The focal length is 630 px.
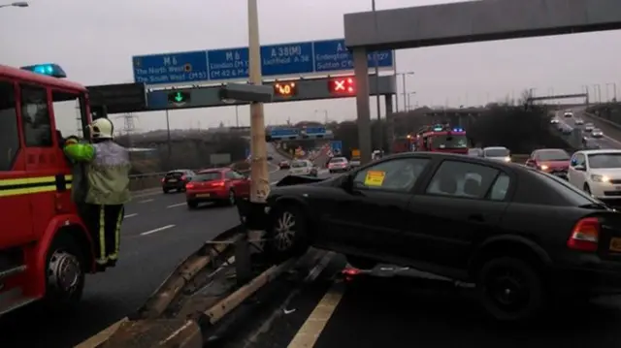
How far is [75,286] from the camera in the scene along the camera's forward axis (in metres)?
6.00

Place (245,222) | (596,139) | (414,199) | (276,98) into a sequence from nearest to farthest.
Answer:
1. (414,199)
2. (245,222)
3. (276,98)
4. (596,139)

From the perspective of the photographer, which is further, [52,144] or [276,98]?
[276,98]

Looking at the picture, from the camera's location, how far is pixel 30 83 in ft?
18.7

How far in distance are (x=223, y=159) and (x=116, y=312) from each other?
238ft

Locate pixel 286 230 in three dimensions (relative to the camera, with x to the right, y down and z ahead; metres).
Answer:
(-0.30, 0.72, 7.99)

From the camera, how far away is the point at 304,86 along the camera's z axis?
33.9 metres

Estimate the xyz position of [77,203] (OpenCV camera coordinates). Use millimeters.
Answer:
(-2335, 291, 6266)

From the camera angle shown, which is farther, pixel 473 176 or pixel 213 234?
pixel 213 234

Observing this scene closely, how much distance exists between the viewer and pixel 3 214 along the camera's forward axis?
496 centimetres

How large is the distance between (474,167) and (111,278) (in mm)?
5147

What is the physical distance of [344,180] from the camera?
24.9 feet

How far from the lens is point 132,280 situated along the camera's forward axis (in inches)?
333

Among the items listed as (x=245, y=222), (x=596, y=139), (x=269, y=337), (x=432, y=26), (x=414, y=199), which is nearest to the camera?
(x=269, y=337)

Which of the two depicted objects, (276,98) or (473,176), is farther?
(276,98)

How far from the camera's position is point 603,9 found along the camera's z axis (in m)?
20.0

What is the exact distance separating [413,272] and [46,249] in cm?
459

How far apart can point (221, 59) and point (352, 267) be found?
2890 centimetres

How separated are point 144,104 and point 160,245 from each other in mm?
2822

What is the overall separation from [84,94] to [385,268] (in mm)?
4459

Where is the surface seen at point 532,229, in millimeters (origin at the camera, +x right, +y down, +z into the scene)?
(2047, 511, 5781)

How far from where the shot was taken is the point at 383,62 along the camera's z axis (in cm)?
3903

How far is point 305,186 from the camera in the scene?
8.05 m
